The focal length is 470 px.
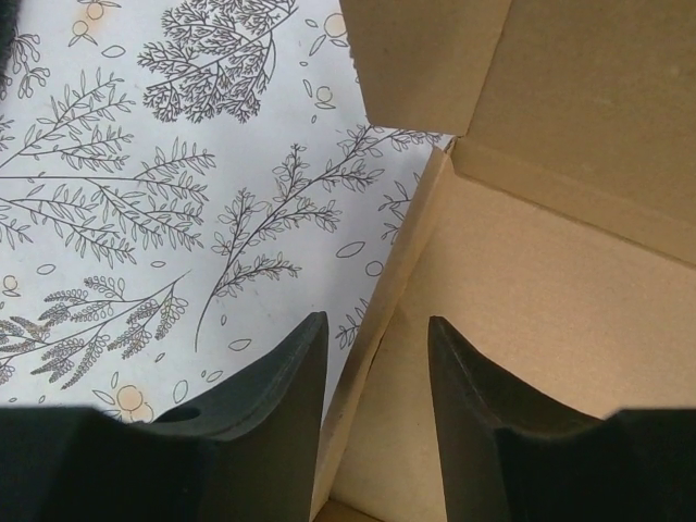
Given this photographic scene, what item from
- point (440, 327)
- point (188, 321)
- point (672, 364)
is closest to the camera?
point (440, 327)

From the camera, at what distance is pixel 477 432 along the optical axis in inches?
2.67

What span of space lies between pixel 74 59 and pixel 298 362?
0.165 metres

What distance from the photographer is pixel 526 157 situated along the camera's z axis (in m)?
0.132

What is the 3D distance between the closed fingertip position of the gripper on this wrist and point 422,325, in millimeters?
20

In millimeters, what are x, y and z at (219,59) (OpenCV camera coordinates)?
(-48, -76, 181)

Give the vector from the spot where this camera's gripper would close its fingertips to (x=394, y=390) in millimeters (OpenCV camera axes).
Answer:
(6, 26, 18)

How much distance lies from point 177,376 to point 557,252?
147 millimetres

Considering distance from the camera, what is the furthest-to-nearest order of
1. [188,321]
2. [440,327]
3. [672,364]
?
[188,321]
[672,364]
[440,327]

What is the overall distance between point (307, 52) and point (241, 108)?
0.032 metres

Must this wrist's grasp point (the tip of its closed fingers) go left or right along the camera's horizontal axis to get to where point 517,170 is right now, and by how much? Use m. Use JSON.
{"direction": "right", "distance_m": 0.041}

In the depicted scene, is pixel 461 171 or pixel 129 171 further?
pixel 129 171

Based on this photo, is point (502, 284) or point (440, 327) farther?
point (502, 284)

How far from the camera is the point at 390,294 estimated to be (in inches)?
6.20

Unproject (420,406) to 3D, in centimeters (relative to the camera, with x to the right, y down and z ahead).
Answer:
(2.6, 5.2, 16.6)

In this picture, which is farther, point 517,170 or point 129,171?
point 129,171

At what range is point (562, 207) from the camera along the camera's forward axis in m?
0.144

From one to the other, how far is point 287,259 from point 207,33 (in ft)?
0.299

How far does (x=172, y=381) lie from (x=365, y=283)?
85 mm

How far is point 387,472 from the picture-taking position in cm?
17.2

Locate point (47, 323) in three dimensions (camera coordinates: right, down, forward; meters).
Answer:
(-0.119, 0.025, 0.195)

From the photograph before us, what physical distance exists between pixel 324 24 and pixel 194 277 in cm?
10.7

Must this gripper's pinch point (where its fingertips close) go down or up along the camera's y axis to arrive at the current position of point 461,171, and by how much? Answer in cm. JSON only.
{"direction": "up", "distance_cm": 5.0}

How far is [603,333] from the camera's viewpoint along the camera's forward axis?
0.151 m

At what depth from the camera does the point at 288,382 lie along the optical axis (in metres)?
0.091

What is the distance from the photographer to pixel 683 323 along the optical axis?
0.148m

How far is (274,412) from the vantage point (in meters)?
0.076
